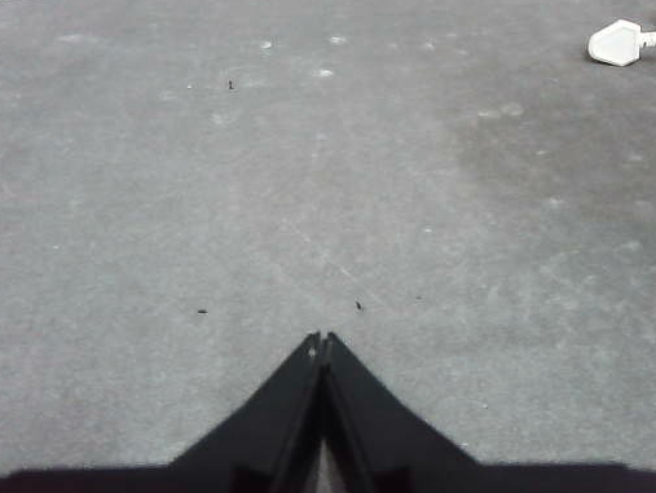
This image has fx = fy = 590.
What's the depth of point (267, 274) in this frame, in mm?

288

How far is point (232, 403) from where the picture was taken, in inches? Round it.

9

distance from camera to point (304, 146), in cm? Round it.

38

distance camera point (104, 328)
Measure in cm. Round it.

27

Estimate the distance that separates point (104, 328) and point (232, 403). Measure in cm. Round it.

8

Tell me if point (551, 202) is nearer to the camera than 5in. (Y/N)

N

